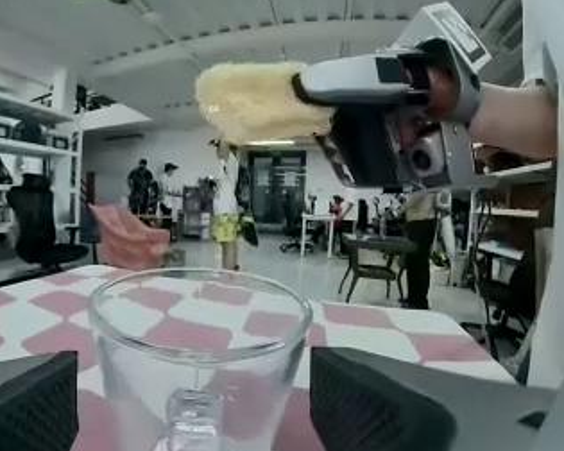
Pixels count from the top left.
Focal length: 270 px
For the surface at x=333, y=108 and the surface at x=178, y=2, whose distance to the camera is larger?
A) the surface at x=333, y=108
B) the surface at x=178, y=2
B
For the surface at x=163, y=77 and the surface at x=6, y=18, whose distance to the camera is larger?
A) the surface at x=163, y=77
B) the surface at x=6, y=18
A
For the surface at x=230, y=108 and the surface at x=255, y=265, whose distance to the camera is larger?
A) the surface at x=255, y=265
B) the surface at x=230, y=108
A
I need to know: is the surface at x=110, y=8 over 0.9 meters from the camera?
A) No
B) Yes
B
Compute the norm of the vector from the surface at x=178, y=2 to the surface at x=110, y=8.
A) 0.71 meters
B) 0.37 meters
A
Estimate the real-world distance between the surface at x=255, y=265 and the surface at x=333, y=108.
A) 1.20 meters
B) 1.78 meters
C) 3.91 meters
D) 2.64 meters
C
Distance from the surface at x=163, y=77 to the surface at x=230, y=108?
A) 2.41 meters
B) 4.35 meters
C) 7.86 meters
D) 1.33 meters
B
